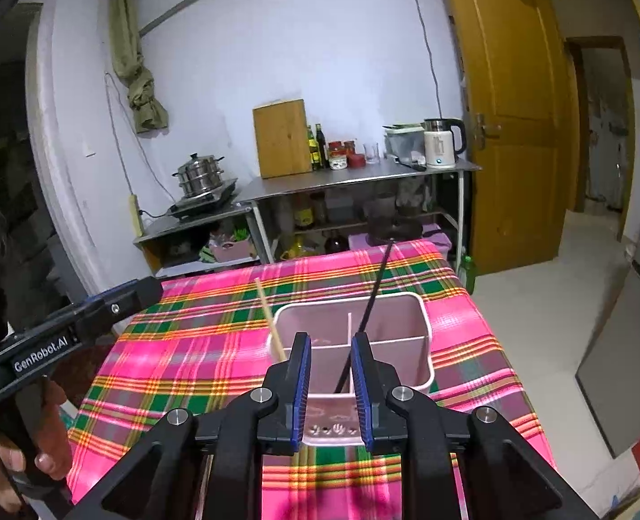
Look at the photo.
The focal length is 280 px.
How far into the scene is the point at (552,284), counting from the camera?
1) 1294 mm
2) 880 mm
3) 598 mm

1

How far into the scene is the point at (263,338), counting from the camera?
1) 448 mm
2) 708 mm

1

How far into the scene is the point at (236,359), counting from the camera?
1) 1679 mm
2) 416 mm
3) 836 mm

2

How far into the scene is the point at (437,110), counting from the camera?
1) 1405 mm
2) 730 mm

1

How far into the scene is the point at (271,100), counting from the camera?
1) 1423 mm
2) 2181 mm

1

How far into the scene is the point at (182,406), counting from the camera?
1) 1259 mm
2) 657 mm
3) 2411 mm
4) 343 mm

4

